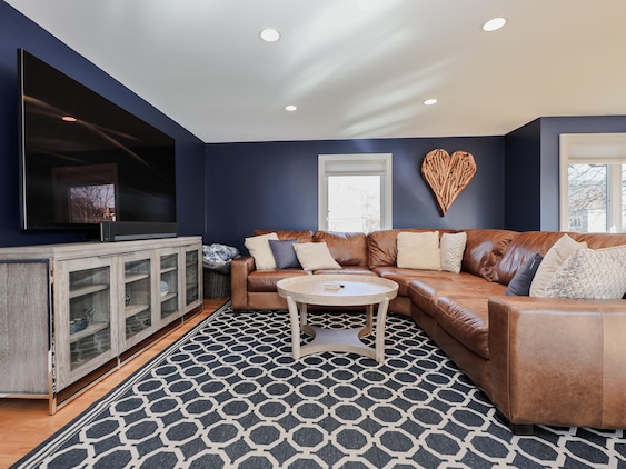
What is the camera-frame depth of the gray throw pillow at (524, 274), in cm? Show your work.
Edges: (536, 253), (520, 296)
Physical size parallel to the image plane ~ 29.5 cm
Apparent size = sqrt((536 - 520)**2 + (296 - 253)**2) = 46 px
Focal length ~ 310 px
Distance from the camera = focal length * physical size / apparent size = 310 * 29.5 / 46 = 198.8 cm
